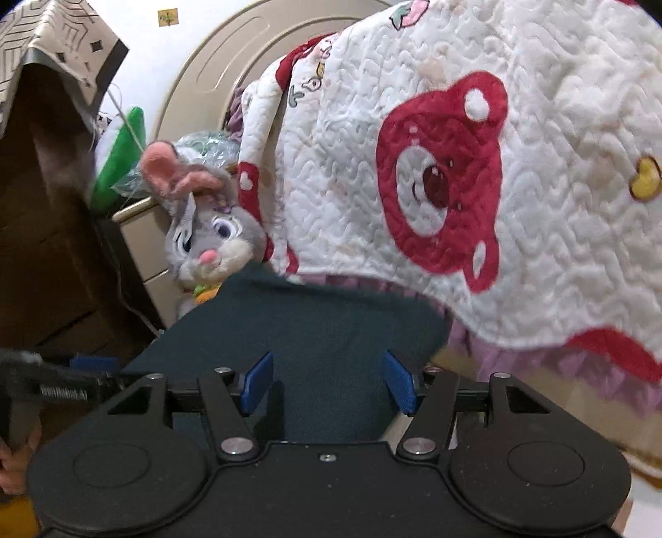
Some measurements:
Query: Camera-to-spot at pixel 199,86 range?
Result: 778mm or so.
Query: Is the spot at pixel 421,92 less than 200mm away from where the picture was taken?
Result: No
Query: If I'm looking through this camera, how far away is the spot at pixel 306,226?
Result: 457mm, roughly.
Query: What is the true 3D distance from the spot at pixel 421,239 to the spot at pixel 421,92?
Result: My estimate is 170mm.
